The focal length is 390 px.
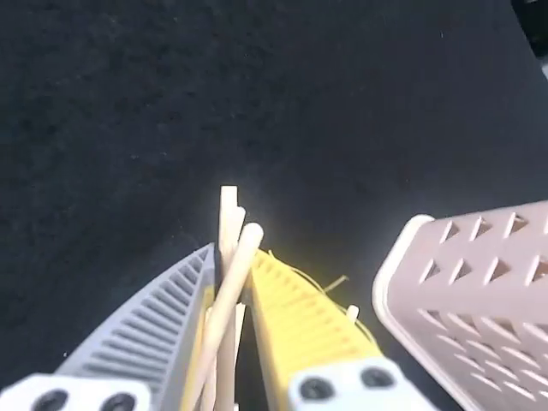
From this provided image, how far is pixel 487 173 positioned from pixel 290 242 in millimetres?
179

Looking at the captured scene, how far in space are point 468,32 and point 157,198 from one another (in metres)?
0.272

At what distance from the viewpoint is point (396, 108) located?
0.244 meters

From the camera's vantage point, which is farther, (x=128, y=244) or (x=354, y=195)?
(x=354, y=195)

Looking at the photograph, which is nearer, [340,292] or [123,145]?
[123,145]

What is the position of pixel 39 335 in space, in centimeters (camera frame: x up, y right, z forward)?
(-4.6, -8.2, 13.7)

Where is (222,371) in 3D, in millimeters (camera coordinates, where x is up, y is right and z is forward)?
(-56, -17, 132)

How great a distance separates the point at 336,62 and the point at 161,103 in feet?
0.353

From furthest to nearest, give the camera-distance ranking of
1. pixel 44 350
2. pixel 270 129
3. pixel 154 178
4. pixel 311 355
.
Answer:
1. pixel 270 129
2. pixel 154 178
3. pixel 44 350
4. pixel 311 355

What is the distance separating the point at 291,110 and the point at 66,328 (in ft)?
0.468

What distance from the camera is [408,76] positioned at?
0.832ft

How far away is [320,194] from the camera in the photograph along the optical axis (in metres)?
0.206

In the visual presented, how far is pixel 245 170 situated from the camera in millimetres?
187

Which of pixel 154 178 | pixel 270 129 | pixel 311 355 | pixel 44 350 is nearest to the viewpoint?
pixel 311 355

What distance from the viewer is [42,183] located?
0.145 metres

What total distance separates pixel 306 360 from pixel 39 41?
15.5cm

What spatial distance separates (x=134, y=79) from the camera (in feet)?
0.549

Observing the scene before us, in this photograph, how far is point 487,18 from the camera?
0.315m

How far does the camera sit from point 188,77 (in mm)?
179

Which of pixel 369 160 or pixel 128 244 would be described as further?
pixel 369 160

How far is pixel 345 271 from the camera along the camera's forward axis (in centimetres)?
20.6

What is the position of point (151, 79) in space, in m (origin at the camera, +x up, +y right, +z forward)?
(0.056, -0.053, 0.171)

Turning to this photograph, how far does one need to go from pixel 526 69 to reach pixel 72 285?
0.377m
